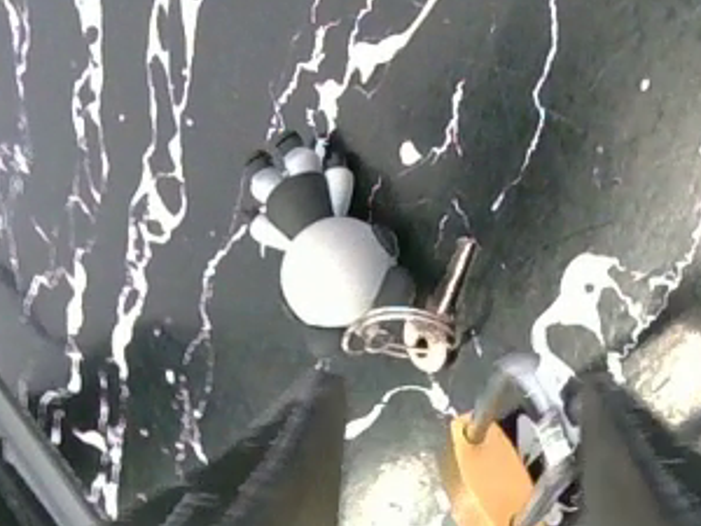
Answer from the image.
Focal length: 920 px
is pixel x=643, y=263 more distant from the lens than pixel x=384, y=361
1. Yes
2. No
2
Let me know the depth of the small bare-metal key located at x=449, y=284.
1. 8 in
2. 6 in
1
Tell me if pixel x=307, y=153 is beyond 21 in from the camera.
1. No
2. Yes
1
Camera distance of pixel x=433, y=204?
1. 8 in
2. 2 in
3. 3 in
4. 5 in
1
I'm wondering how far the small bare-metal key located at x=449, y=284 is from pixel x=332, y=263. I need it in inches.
1 in
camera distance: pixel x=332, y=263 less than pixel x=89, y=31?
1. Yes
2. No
1
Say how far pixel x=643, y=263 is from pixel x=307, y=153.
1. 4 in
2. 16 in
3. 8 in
1
